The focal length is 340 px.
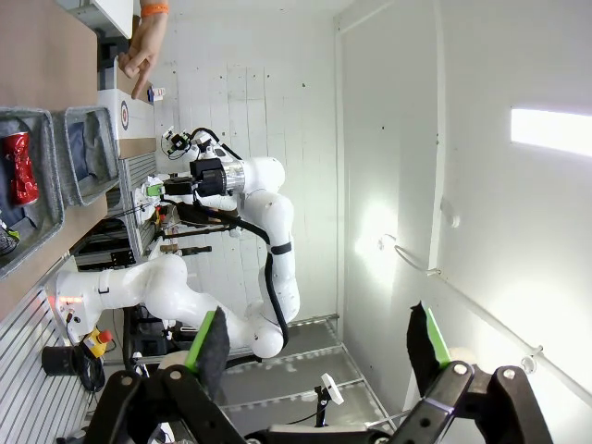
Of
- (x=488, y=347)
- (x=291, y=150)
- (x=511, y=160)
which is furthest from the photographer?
(x=291, y=150)

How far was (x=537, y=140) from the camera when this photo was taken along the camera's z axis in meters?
1.412

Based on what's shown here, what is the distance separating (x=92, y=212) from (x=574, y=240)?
2.049 meters

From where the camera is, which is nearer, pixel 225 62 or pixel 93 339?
pixel 93 339

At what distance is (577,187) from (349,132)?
2.661 meters

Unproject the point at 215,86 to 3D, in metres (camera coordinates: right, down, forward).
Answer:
(-0.883, -1.473, 3.217)

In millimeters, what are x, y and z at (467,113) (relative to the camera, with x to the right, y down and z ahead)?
(1119, -767, 1970)

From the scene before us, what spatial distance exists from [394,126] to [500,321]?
186.1 centimetres

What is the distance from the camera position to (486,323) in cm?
199.5

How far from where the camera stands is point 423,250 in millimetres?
2695

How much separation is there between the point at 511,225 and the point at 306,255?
8.665ft

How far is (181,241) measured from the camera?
9.429ft

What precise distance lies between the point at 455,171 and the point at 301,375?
271.6cm

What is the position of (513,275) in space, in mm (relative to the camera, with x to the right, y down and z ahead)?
(1302, 290, 1750)

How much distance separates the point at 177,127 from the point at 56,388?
3.003 meters

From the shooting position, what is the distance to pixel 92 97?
82.6 centimetres

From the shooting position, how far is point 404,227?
2916mm

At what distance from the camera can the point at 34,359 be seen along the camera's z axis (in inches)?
23.01

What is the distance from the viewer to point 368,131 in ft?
10.672

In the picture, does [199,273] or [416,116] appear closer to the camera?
[416,116]

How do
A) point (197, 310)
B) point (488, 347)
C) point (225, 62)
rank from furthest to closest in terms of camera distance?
point (225, 62) → point (488, 347) → point (197, 310)

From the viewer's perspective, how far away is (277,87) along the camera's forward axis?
11.185ft

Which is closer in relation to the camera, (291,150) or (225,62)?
(225,62)
